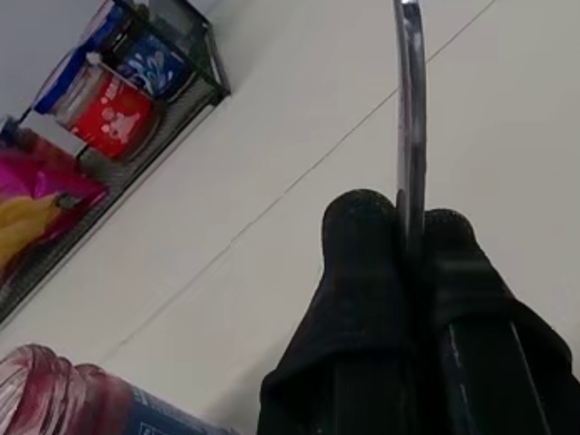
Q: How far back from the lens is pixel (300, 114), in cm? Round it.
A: Somewhere near 35 centimeters.
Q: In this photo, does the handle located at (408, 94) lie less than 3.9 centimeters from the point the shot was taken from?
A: No
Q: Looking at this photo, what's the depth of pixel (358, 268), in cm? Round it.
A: Its depth is about 7 centimeters.
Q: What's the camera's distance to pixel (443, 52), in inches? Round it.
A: 11 inches, roughly.
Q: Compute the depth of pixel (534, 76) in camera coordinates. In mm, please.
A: Estimated at 225 millimeters.
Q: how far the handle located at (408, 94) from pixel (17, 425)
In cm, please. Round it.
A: Close to 14 centimeters.
